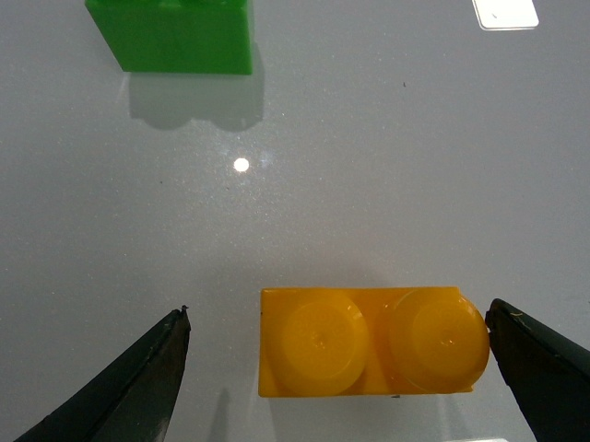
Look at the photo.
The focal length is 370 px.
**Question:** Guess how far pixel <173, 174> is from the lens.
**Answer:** 167 millimetres

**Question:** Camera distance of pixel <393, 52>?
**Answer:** 196 millimetres

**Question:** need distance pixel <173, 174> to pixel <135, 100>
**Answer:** 45 millimetres

